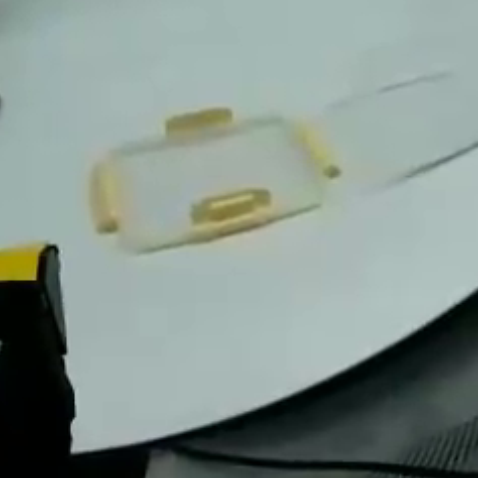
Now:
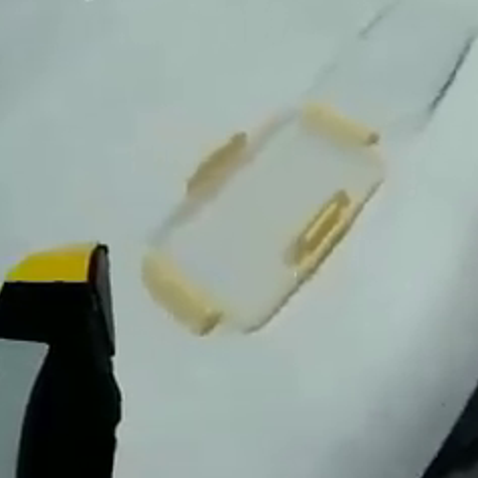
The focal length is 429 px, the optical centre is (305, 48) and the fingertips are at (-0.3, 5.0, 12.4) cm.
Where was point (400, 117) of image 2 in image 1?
[370, 169]
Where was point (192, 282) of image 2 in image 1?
[118, 194]
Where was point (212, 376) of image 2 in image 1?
[83, 263]
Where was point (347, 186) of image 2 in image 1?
[276, 192]
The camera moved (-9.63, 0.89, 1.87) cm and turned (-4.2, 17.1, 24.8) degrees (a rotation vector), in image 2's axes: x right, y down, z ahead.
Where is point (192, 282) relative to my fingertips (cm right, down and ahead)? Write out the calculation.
Match in image 1: (118, 194)
Lens distortion: large, but it has little effect on this depth
Without the rotation = (118, 194) rotated by (4.2, -17.1, -24.8) degrees = (42, 284)
Disparity in x = 42 − 192 = -150 px
Pixels from centre = 42 − 305 = -263 px
Depth = (focal length × move right − pixels from centre × move ahead) ÷ disparity = (429 × (-9.63) − (-263) × 1.87) ÷ (-150) = (-4131.27 − (-491.81)) ÷ (-150) = -3639.46 ÷ (-150) = 24.3 cm
Right of the camera ≈ -7.4 cm
Down from the camera ≈ 15.3 cm
Offset = (right, down, depth) − fingertips = (-7.4, 15.3, 24.3) − (-0.3, 5.0, 12.4) = (-7.1, 10.3, 11.9) cm
Between the fingers? no
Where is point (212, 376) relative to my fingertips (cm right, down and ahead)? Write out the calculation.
Match in image 1: (83, 263)
Lens distortion: large, but it has little effect on this depth
Without the rotation = (83, 263) rotated by (4.2, -17.1, -24.8) degrees = (39, 372)
Disparity in x = 39 − 212 = -173 px
Pixels from centre = 39 − 305 = -266 px
Depth = (focal length × move right − pixels from centre × move ahead) ÷ disparity = (429 × (-9.63) − (-266) × 1.87) ÷ (-173) = (-4131.27 − (-497.42)) ÷ (-173) = -3633.85 ÷ (-173) = 21.0 cm
Right of the camera ≈ -5.9 cm
Down from the camera ≈ 21.0 cm
Offset = (right, down, depth) − fingertips = (-5.9, 21.0, 21.0) − (-0.3, 5.0, 12.4) = (-5.6, 16.0, 8.6) cm
Between the fingers? no
